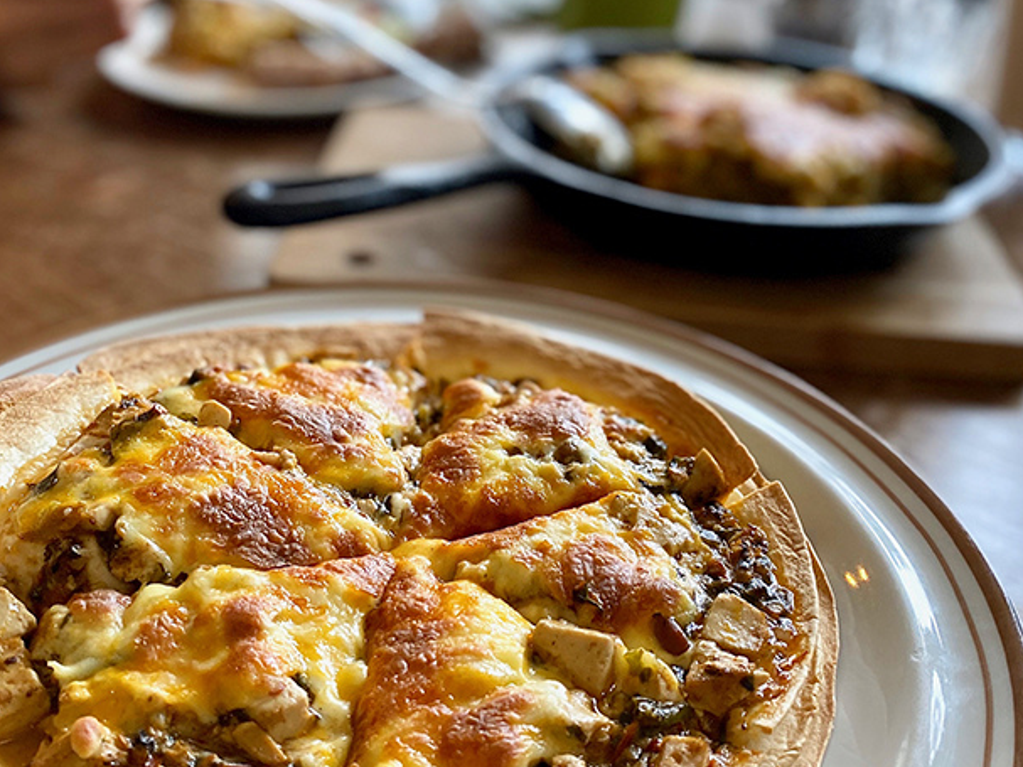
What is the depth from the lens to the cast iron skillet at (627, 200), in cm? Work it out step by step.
Edge pixels: (242, 185), (938, 229)
Actual size across the line of sight ≈ 28.1 cm
Size in pixels = √((938 - 242)² + (229 - 185)²) = 697 px
Focal length ≈ 1270 px
Depth = focal length × actual size / size in pixels = 1270 × 28.1 / 697 = 51.2 cm
